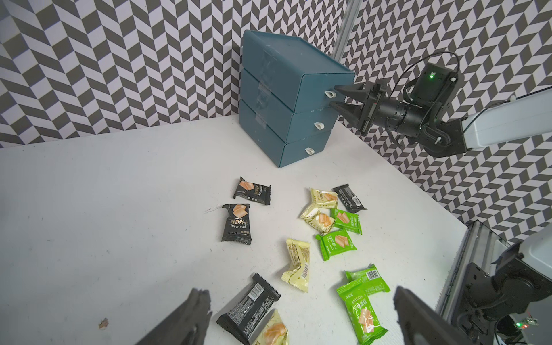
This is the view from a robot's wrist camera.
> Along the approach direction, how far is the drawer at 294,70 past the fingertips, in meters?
Measured along the approach axis, the fingertips are short of the drawer at 294,70 by 0.373 m.
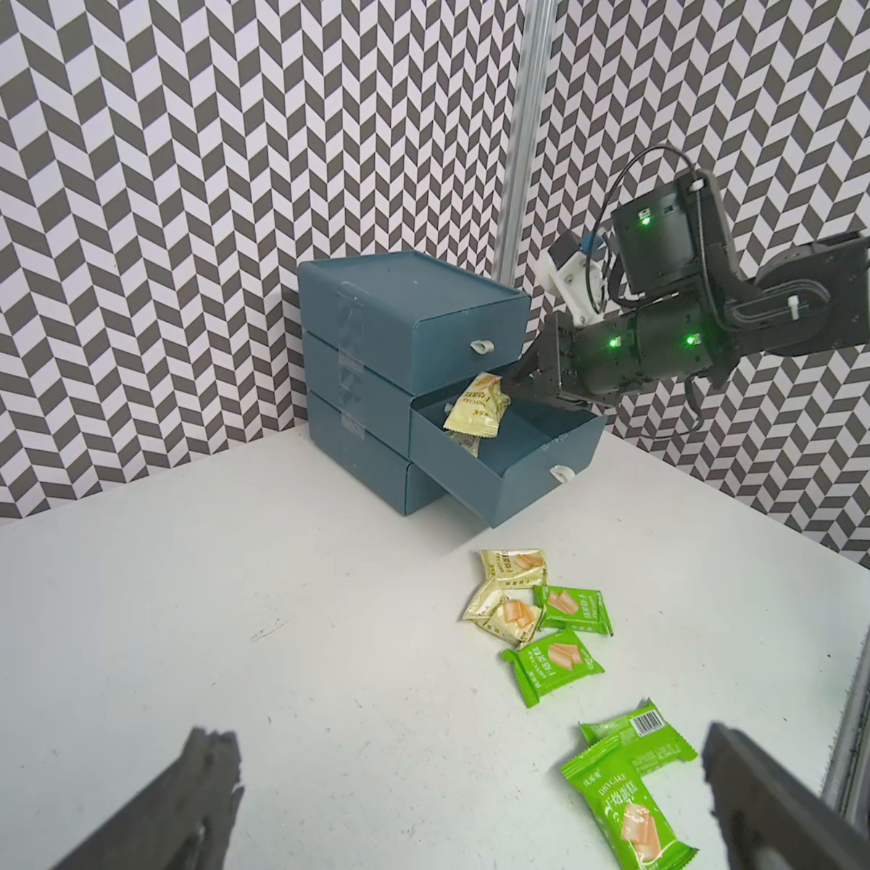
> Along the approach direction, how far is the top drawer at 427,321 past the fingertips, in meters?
Measured along the approach axis, the fingertips are short of the top drawer at 427,321 by 0.423 m.
